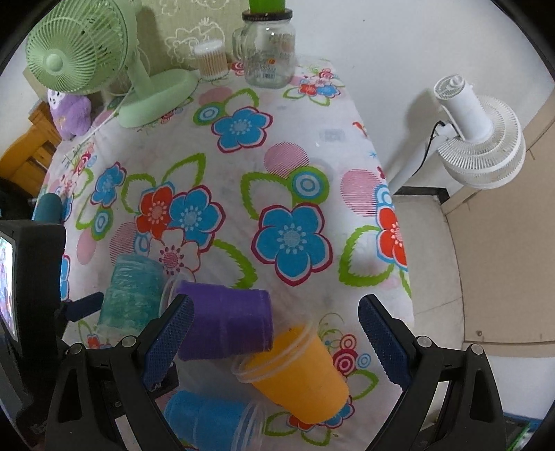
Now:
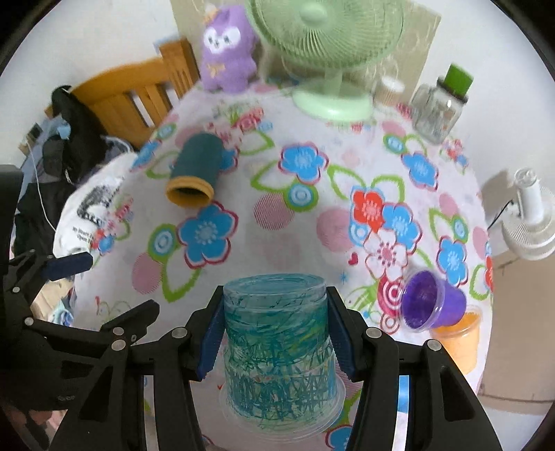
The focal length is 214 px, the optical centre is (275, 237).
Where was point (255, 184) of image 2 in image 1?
[78, 225]
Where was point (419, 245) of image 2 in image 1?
[219, 234]
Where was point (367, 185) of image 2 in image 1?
[157, 182]
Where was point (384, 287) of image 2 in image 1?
hidden
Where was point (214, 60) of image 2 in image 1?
[57, 116]
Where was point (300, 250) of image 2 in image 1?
[101, 277]
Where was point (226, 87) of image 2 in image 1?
[75, 132]
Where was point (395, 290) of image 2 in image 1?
hidden
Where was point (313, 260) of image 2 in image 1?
[109, 285]
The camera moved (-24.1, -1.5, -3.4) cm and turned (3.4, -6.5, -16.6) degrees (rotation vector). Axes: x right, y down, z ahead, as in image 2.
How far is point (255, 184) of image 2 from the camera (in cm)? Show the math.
Match in image 1: (78, 225)
Lens distortion: too large to triangulate
Depth by eye ≈ 30.3 cm
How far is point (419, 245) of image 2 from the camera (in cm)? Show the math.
Match in image 1: (219, 234)
Lens distortion: too large to triangulate
Depth by eye ≈ 26.0 cm
